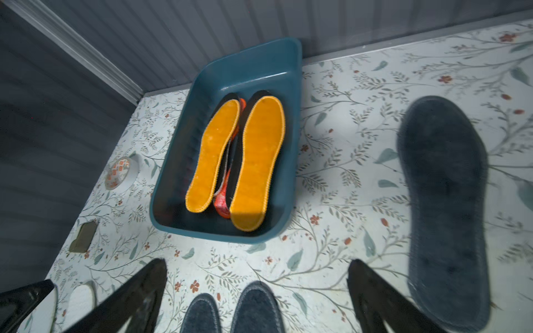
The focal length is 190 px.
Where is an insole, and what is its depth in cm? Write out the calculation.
Location: (217, 133)
Opposite edges: (192, 212), (229, 99)
Apparent size = √((229 - 192)² + (212 - 99)²) = 119 px
Real size ≈ 23.2 cm
Distance from the camera = focal length × real size / apparent size = 190 × 23.2 / 119 = 37.0 cm
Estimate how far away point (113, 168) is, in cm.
50.9
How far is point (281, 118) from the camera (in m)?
0.333
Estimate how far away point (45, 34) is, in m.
0.509
